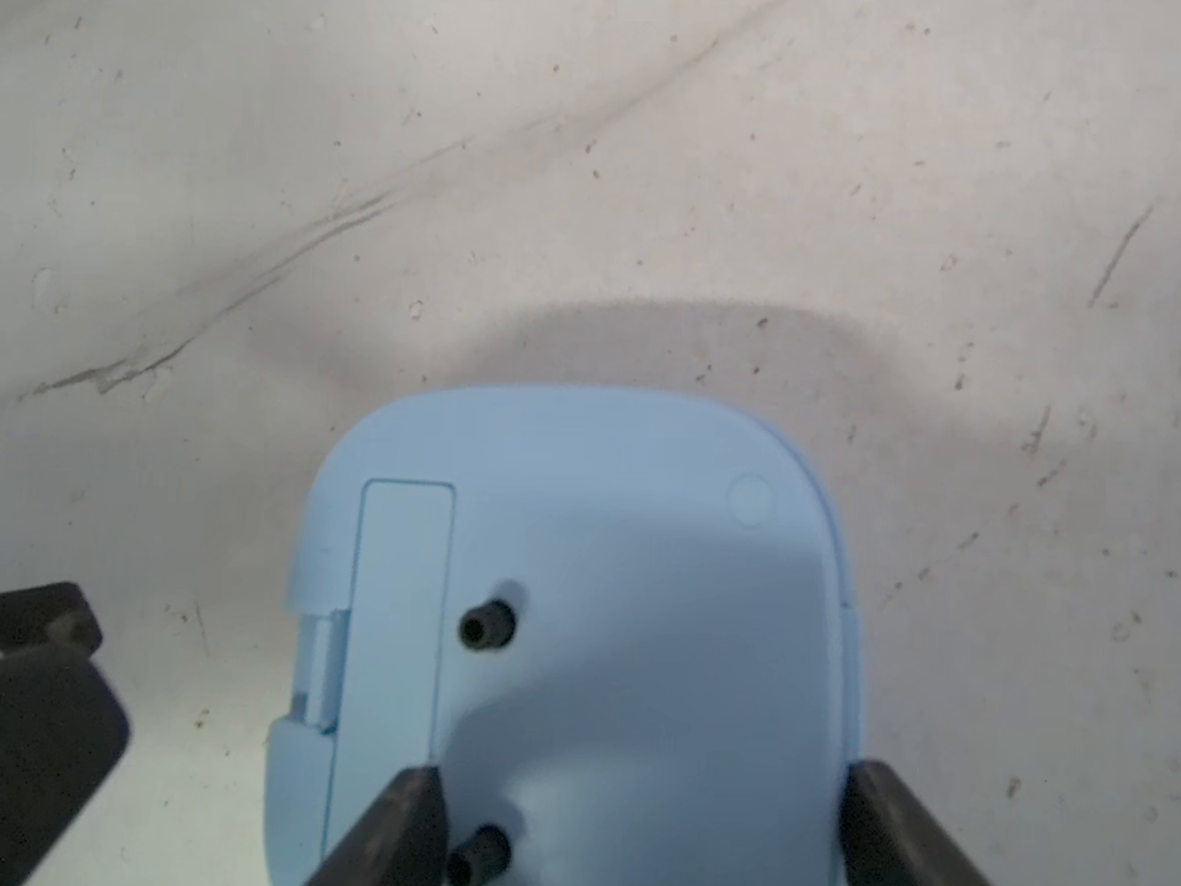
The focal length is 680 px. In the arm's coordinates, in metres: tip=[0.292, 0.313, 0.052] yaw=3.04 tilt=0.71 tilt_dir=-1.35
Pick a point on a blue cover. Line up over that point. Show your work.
Blue cover: pixel (645, 737)
Where the gripper would land: (641, 800)
Gap right in the picture ≈ 0.003 m
Gap up in the picture ≈ 0.009 m
Picture right, in the arm's axes = (cos(yaw), sin(yaw)) = (cos(3.04), sin(3.04)) = (-0.995, 0.101)
Picture up, in the arm's axes = (-sin(yaw), cos(yaw)) = (-0.101, -0.995)
Move = gap right × picture right + gap up × picture up = 0.003 × (-0.995, 0.101) + 0.009 × (-0.101, -0.995) = (-0.004, -0.009) m
Target = tip + move = (0.292, 0.313) + (-0.004, -0.009) = (0.288, 0.304) m
Length of the move = √((-0.004)² + (-0.009)²) = 0.010 m
Lined up before moving (within 0.02 m)? 0.010 < 0.02, so yes
